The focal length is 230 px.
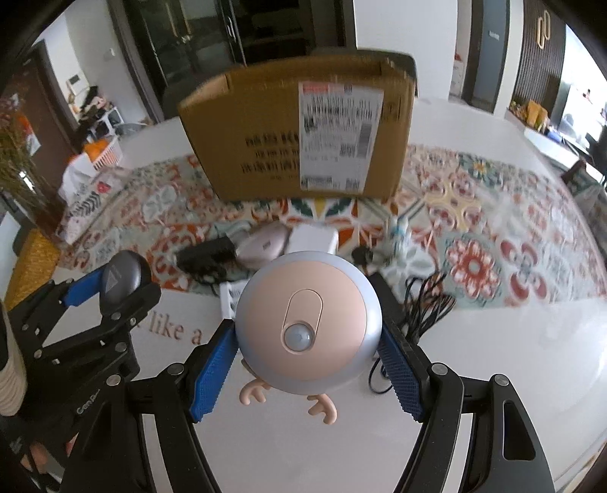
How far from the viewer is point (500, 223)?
0.242m

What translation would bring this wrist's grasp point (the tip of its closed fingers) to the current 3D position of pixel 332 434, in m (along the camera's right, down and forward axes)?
(0.021, 0.110, 0.028)

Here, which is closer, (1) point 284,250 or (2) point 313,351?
(2) point 313,351

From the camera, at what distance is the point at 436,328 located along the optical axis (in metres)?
0.192

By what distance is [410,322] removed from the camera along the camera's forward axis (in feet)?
0.571

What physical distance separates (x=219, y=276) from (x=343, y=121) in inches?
8.01

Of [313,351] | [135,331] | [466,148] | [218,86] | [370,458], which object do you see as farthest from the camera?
[466,148]

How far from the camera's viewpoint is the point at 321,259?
107mm

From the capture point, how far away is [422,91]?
1051 millimetres

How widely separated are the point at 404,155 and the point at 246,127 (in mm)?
166

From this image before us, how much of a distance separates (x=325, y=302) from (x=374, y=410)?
0.454 feet

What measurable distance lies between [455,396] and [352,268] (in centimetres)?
7.1

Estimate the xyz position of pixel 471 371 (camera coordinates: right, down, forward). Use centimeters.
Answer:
(15.7, 10.5, 16.4)

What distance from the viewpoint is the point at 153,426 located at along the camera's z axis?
0.537 feet

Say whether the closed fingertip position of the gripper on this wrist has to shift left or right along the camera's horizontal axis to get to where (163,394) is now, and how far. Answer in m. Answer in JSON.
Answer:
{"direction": "left", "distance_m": 0.048}

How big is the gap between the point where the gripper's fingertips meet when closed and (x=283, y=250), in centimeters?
11.6

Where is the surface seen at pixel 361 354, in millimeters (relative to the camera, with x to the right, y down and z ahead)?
(23, 40, 92)

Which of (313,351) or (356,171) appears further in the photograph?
(356,171)

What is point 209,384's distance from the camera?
0.074m

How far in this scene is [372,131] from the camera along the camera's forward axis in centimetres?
19.3

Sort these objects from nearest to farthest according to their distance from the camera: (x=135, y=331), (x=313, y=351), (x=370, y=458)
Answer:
(x=313, y=351) < (x=370, y=458) < (x=135, y=331)

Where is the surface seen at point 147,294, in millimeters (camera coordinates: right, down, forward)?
(-112, 23, 135)

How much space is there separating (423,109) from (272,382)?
624 millimetres

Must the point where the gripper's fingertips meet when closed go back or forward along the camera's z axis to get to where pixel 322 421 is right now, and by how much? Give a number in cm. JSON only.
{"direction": "forward", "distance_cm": 3.5}

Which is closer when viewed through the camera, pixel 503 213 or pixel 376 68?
pixel 376 68

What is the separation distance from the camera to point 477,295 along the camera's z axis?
0.201 metres

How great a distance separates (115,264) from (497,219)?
1.427 ft
